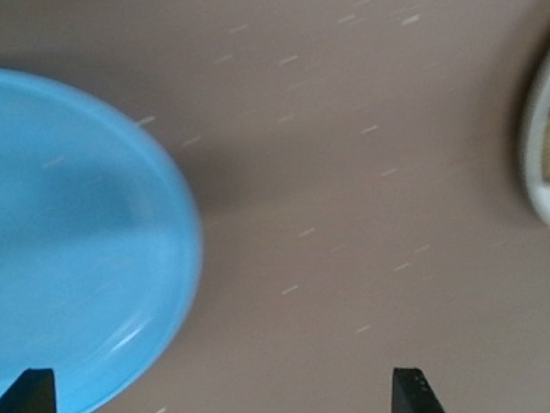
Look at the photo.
<question>Of the spot at (215, 375) and the spot at (249, 22), which one is farther from the camera?</question>
<answer>The spot at (215, 375).</answer>
<question>Is it the spot at (266, 322) or the spot at (168, 275) that's farther from the camera?</question>
<answer>The spot at (266, 322), by depth.</answer>
<question>How far into the scene is the spot at (247, 33), counting from the camera, in cm?</question>
<answer>It's 26.6 cm away.</answer>
<question>Judge whether the spot at (294, 221) lies more than 50 cm away from the camera.</question>
<answer>no</answer>
